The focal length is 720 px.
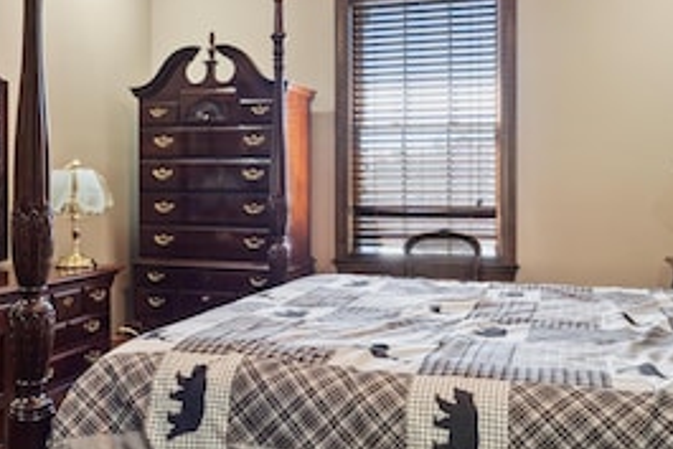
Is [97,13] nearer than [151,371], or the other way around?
[151,371]

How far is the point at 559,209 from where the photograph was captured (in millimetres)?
3989

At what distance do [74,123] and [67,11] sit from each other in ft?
2.01

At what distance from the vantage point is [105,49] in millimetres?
4304

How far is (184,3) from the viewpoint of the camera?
466cm

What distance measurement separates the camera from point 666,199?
12.5ft

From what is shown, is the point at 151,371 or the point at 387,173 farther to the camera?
the point at 387,173

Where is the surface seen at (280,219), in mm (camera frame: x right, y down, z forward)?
(-254, -27, 3336)

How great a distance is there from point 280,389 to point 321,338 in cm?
27

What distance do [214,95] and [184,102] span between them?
0.19m

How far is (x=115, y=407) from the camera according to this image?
1.60m

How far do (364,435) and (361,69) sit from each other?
128 inches

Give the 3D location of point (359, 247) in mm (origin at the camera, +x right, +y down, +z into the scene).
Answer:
(146, 135, 4420)

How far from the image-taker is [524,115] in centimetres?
403

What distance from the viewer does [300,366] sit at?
155 centimetres

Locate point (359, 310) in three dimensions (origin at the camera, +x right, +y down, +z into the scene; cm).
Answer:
(7, 26, 222)

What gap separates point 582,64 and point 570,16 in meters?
0.28

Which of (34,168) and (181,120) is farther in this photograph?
(181,120)

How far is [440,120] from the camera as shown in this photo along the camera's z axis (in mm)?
4251

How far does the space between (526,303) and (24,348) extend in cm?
152

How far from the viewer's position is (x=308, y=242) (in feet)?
14.4
